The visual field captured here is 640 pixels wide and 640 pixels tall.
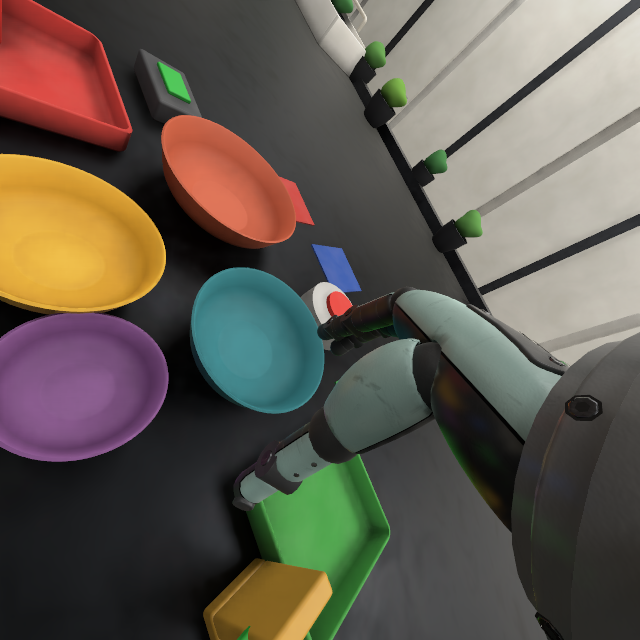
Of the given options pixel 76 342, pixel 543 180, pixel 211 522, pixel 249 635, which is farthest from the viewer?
pixel 543 180

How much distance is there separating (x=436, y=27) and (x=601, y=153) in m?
1.91

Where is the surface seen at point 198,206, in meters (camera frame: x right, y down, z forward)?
(-0.124, -0.116, 0.286)

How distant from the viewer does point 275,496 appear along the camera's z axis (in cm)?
26.8

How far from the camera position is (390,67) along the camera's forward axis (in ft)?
9.69

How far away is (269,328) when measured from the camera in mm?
341

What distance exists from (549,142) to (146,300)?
3194 mm

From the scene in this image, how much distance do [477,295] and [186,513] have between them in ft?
4.43

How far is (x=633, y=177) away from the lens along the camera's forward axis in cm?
202.4

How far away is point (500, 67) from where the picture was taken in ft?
7.89

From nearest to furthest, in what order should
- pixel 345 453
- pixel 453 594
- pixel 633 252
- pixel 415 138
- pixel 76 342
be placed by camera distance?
pixel 345 453, pixel 76 342, pixel 453 594, pixel 633 252, pixel 415 138

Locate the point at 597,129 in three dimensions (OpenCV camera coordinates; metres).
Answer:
(2.089, -1.434, 2.103)

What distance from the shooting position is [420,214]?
1.33 m

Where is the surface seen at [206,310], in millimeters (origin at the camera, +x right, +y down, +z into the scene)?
(-114, -10, 281)

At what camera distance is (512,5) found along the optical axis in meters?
2.36

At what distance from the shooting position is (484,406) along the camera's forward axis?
56mm

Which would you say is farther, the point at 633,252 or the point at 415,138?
the point at 415,138

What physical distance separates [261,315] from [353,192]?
0.60 m

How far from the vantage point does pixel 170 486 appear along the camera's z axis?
21.6 cm

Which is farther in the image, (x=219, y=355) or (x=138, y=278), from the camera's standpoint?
(x=219, y=355)

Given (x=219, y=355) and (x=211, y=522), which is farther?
(x=219, y=355)

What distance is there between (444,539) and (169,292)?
0.52 metres

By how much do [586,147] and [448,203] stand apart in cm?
102.3
